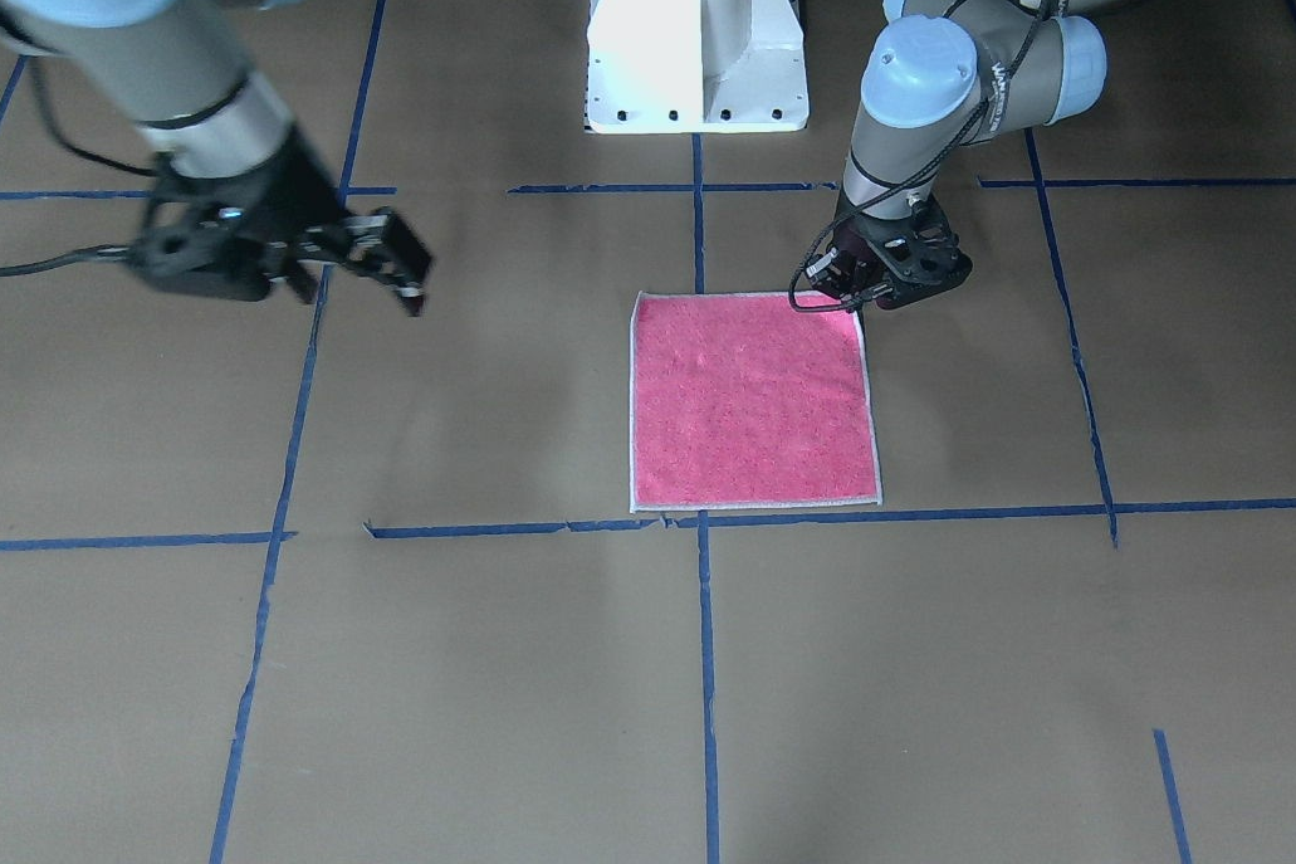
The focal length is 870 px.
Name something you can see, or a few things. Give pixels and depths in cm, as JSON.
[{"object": "pink towel white edge", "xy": [738, 400], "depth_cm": 88.6}]
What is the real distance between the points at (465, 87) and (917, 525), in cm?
73.9
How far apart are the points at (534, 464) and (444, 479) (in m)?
0.09
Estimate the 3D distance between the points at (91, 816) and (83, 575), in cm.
21.0
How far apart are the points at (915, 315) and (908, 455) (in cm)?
16.5
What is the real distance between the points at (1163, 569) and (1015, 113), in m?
0.46
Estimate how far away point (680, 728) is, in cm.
75.6
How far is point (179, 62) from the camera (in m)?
0.46
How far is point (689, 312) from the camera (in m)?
0.92
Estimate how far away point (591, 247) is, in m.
0.96
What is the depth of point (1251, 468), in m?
0.88
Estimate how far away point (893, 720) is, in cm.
76.7
